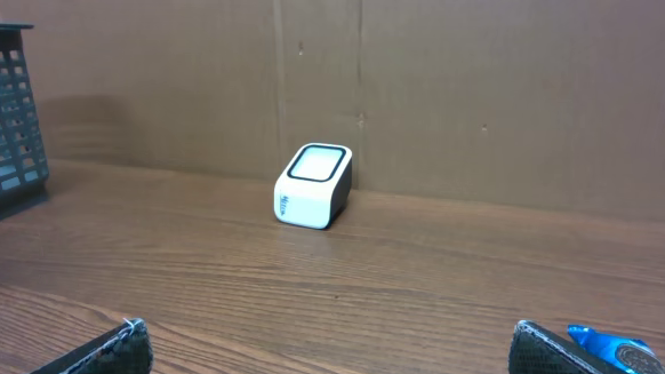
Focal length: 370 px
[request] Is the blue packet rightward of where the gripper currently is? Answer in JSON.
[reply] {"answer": true}
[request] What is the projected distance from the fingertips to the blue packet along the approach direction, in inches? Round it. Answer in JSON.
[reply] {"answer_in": 5}
